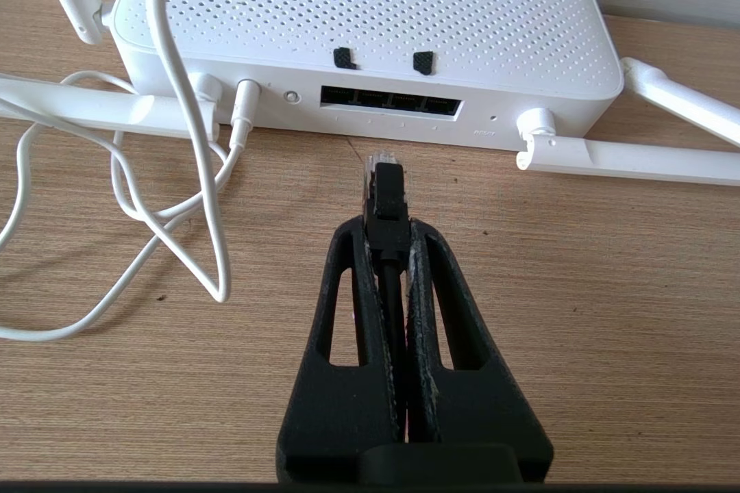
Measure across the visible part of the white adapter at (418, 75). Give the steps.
True size ~ 15.8 cm
Endpoints: (210, 75), (622, 75)
Apparent size = 622 - 210 = 412 px
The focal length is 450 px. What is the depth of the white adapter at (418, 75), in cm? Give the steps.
Depth = focal length * true size / apparent size = 450 * 15.8 / 412 = 17.3 cm
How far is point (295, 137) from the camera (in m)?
0.185
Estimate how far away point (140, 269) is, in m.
0.151
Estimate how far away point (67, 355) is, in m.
0.137
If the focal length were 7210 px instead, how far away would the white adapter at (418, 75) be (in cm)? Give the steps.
Depth = focal length * true size / apparent size = 7210 * 15.8 / 412 = 276.5 cm
